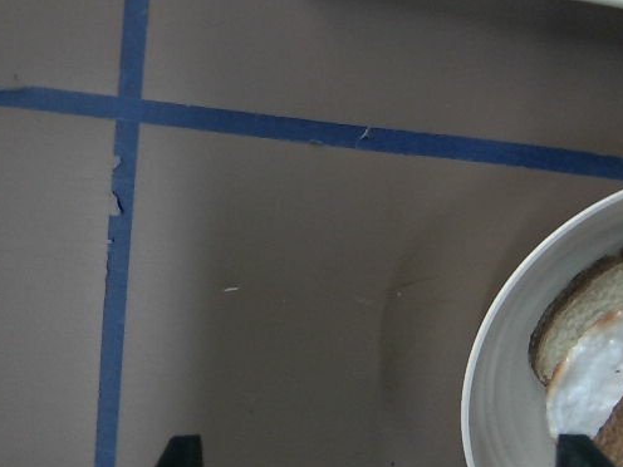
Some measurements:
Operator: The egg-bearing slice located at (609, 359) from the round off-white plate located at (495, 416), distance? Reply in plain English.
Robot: Straight line: 5.4 cm.
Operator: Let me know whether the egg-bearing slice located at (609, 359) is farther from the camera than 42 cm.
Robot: no
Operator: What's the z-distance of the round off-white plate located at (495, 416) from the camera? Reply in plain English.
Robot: Approximately 25.3 cm.
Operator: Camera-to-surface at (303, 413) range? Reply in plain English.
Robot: Around 27.2 cm.
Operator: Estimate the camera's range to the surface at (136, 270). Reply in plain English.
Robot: 26.1 cm, roughly.
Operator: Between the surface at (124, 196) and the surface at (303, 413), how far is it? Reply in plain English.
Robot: Looks like 12.8 cm.
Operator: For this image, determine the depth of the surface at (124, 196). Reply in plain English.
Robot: Maybe 25.5 cm.
